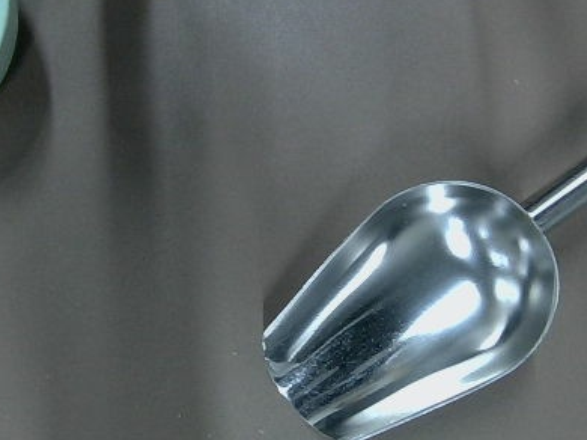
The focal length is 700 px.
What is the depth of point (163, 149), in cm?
36.6
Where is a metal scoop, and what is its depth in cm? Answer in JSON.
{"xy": [434, 299], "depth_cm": 34.0}
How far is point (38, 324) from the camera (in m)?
0.37
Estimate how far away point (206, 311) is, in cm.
36.3
